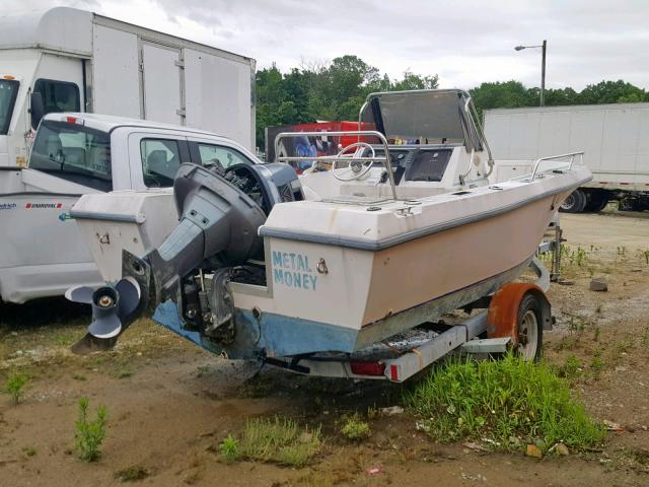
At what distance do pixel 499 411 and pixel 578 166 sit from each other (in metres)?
3.50

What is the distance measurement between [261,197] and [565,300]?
488cm

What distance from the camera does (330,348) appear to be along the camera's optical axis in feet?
12.4

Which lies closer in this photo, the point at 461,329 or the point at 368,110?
the point at 461,329

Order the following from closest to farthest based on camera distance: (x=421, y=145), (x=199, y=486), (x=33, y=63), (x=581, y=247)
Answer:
1. (x=199, y=486)
2. (x=421, y=145)
3. (x=33, y=63)
4. (x=581, y=247)

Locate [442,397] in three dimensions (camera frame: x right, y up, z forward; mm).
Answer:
(738, -959, 4305)

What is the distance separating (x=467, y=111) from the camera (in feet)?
20.0

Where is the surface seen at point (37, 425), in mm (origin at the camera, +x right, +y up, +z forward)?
(-1777, -1125, 4262)

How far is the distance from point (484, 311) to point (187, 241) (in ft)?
7.87

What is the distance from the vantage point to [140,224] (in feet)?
14.6

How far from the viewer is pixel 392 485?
11.5 ft

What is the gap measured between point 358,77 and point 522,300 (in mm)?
57925

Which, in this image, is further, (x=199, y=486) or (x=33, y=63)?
(x=33, y=63)

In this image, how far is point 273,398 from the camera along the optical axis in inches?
191

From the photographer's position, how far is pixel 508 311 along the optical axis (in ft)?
16.2

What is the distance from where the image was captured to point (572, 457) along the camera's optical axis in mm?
3834

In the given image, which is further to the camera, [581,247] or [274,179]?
[581,247]

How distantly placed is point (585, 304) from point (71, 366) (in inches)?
214

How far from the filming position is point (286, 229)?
3678 mm

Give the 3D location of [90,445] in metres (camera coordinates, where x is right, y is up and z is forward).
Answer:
(-1.26, -1.09, 3.73)

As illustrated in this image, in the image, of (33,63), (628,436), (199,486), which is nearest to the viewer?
(199,486)

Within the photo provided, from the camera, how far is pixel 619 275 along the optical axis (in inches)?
375

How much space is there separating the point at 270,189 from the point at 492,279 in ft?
6.32
